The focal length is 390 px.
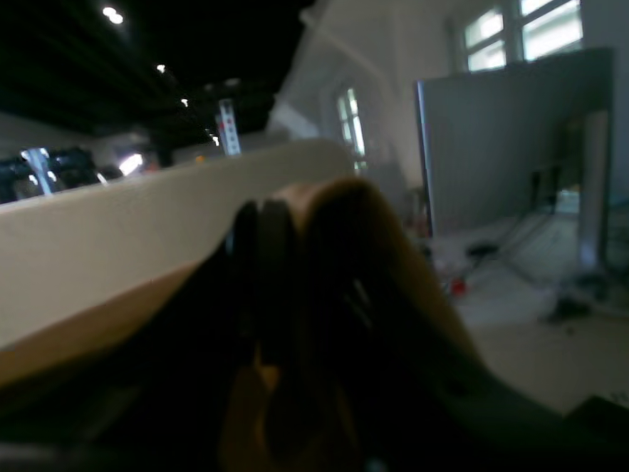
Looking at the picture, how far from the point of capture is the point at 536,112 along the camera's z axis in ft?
2.42

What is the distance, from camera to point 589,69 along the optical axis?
0.74 metres

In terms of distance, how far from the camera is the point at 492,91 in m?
0.71

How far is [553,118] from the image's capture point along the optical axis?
74.6 cm
